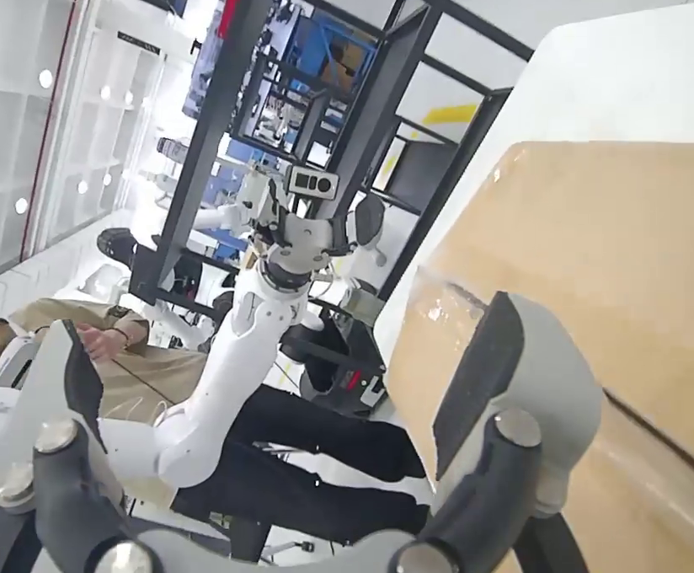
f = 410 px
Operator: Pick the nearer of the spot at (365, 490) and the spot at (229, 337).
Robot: The spot at (229, 337)
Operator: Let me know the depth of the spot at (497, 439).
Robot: 2.8 inches
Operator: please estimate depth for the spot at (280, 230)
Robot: 16.4 inches
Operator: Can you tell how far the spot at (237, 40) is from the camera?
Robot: 29.1 inches
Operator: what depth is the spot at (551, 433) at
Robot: 3.0 inches
